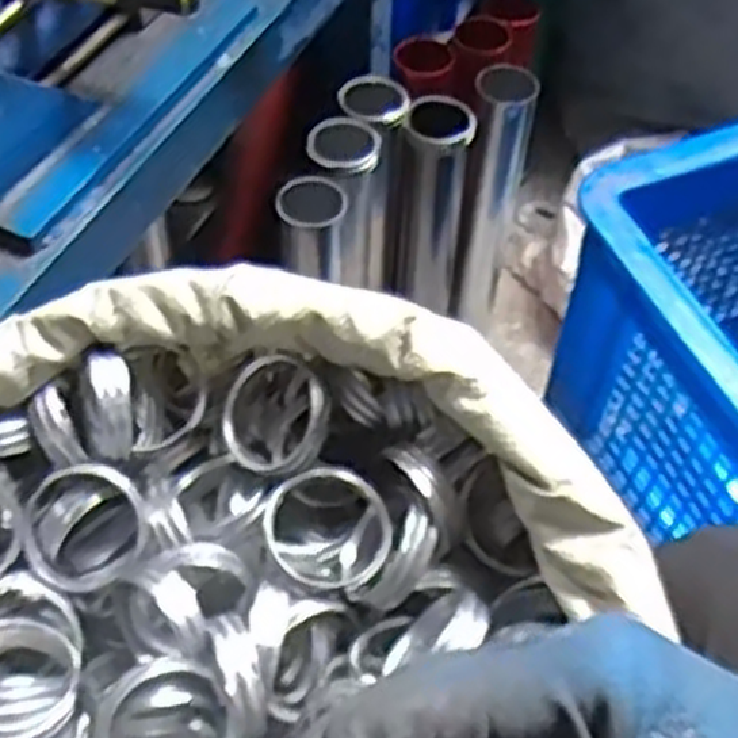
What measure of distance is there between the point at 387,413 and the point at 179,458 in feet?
0.377

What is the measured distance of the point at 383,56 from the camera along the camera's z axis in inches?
37.67

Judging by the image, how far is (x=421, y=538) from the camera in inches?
19.16

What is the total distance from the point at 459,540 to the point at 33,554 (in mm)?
200

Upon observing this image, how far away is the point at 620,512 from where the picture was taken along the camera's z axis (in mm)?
442

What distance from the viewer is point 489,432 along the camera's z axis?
460 mm

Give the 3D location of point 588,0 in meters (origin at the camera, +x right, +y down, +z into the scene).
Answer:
(0.257, -0.433, 1.246)

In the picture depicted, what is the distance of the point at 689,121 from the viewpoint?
1285 mm

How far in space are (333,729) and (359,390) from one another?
9.72 inches

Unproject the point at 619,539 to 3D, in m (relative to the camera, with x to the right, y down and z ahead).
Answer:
(0.100, 0.068, 0.438)

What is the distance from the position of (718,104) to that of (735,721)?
3.549 feet

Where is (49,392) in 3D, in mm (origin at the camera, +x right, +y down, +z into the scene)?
(-152, 11, 510)

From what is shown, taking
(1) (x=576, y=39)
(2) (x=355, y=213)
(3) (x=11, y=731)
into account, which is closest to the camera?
(3) (x=11, y=731)

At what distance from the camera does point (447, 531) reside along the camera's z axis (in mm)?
489

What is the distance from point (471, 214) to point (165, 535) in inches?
23.09

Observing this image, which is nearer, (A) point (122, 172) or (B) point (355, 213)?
(A) point (122, 172)

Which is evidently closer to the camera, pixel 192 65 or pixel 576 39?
pixel 192 65

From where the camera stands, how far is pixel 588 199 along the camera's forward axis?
64.7cm

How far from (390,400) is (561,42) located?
0.919 m

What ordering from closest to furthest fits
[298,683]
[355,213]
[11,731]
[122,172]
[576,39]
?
1. [11,731]
2. [298,683]
3. [122,172]
4. [355,213]
5. [576,39]

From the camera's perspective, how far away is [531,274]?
1.252m

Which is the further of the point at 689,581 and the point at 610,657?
the point at 689,581

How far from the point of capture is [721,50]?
1203mm
